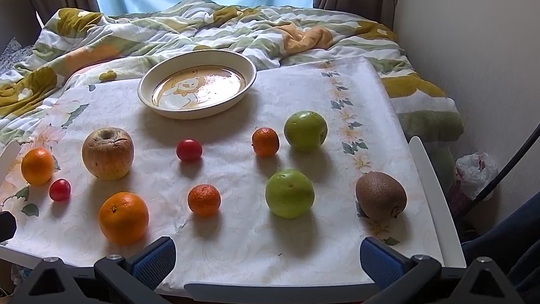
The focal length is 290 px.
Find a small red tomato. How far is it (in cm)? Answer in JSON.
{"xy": [189, 150], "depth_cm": 34.8}
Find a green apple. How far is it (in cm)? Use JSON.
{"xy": [290, 196], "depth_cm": 27.8}
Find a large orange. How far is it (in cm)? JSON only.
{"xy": [124, 215], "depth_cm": 26.1}
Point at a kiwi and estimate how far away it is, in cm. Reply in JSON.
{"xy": [381, 197], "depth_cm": 28.2}
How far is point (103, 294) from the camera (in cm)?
7.7
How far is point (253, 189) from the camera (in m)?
0.333
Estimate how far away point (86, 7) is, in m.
1.226
